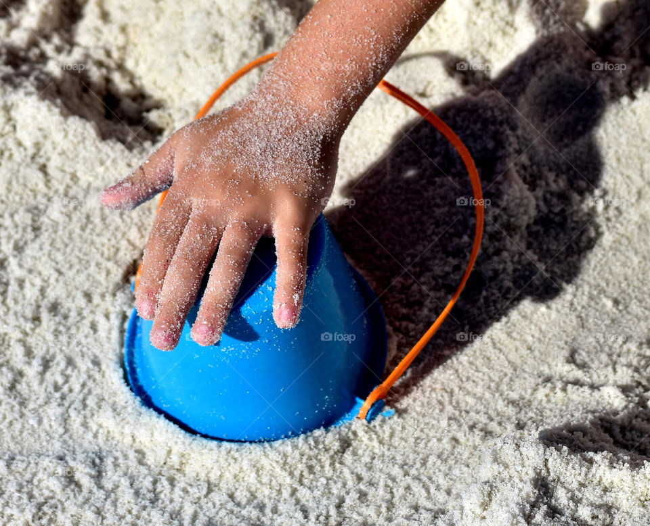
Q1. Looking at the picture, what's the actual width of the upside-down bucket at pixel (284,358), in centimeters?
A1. 14.6 centimeters.

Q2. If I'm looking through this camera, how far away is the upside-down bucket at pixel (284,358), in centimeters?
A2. 51.7 centimeters.

